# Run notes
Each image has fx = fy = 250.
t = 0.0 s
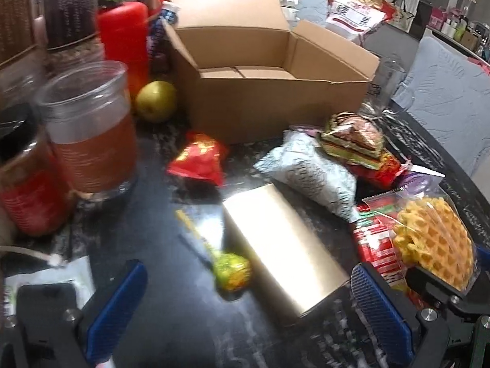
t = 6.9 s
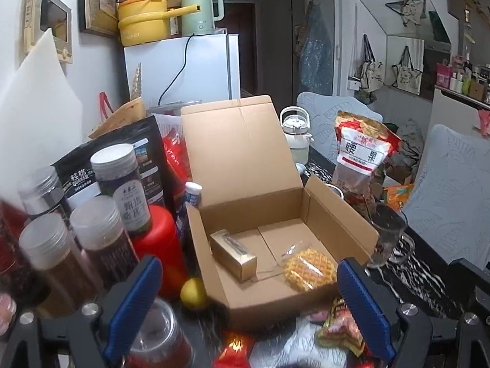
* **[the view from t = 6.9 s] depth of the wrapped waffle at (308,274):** 40 centimeters.
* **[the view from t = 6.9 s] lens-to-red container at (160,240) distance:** 33 centimeters.
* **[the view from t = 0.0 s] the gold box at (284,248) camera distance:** 16 centimeters.
